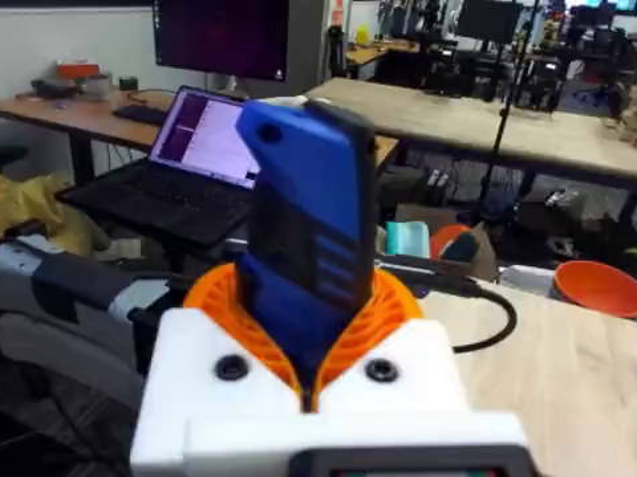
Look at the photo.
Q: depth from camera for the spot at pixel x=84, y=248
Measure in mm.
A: 1627 mm.
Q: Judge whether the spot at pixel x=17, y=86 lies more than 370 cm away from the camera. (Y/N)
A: N.
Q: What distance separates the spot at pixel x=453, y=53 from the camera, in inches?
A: 103.7 in.
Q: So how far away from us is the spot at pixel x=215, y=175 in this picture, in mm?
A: 1031 mm.
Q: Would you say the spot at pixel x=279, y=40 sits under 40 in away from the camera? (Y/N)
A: N.
